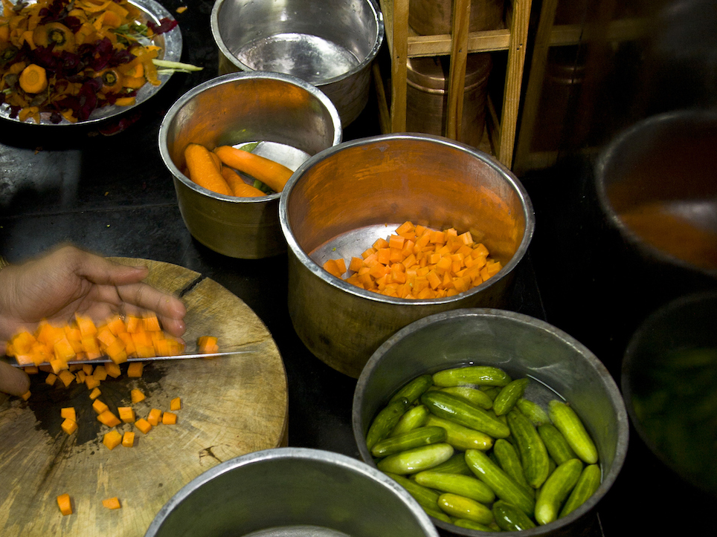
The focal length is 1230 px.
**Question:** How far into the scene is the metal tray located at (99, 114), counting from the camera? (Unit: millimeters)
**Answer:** approx. 1272 millimetres

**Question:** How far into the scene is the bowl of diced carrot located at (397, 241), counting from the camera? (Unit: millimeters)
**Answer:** approx. 1101 millimetres

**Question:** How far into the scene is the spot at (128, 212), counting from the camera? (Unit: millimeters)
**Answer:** approx. 1237 millimetres

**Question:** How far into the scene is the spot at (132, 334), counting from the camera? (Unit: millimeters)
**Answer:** approx. 1016 millimetres

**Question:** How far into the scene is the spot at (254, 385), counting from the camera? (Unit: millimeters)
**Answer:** approx. 1014 millimetres

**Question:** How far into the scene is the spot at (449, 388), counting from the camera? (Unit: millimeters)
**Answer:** approx. 1012 millimetres

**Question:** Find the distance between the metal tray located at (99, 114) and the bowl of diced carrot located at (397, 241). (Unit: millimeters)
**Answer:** approx. 367 millimetres

